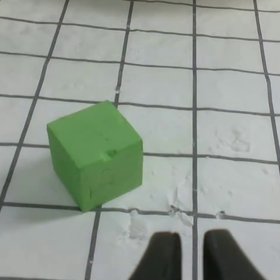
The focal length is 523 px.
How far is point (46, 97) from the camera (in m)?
0.318
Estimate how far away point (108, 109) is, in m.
0.260
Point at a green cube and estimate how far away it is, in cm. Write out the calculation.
Location: (94, 154)
Edges: (76, 111), (119, 196)
Span in the image = sqrt((119 - 76)^2 + (196 - 111)^2) = 95 px
Real span ≈ 4.7 cm
Distance = focal length * real span / span in the image = 523 * 4.7 / 95 = 25.9 cm
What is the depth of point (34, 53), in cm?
34.8
